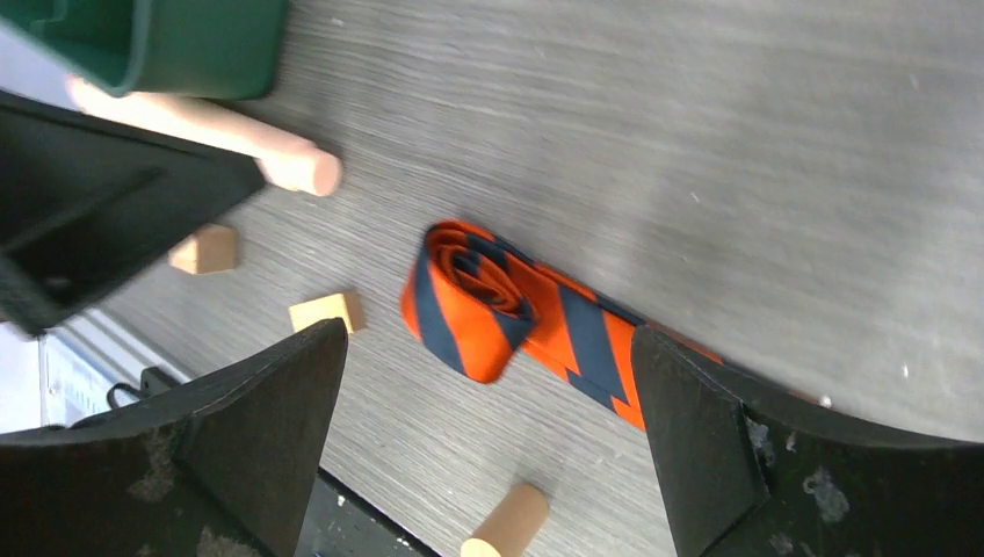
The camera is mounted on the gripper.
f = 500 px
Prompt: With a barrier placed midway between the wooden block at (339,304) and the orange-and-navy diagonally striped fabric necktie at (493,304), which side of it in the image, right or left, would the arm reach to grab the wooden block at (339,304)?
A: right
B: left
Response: B

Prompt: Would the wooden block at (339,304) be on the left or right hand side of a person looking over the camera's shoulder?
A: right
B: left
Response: B

